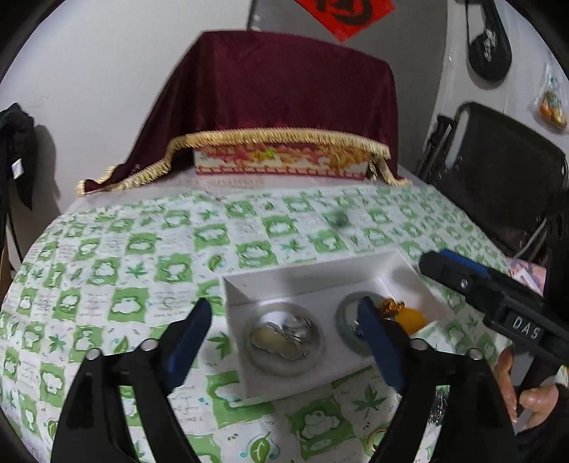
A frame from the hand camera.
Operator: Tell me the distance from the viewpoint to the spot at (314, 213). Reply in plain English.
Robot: Relative to the camera, the spot at (314, 213) sits at a depth of 334 mm.
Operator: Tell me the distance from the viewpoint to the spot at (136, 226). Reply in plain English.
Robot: Relative to the camera, the spot at (136, 226) sits at a depth of 257 mm.
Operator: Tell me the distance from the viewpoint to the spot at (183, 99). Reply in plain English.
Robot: Relative to the camera, the spot at (183, 99) sits at a depth of 317 mm.
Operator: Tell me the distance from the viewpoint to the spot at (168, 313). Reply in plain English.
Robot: Relative to the camera, the spot at (168, 313) sits at a depth of 170 mm.
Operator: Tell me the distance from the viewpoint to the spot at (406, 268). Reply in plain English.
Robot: Relative to the camera, the spot at (406, 268) sits at a depth of 205 mm.
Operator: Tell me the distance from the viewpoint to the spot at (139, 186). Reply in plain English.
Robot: Relative to the camera, the spot at (139, 186) sits at a depth of 361 mm.
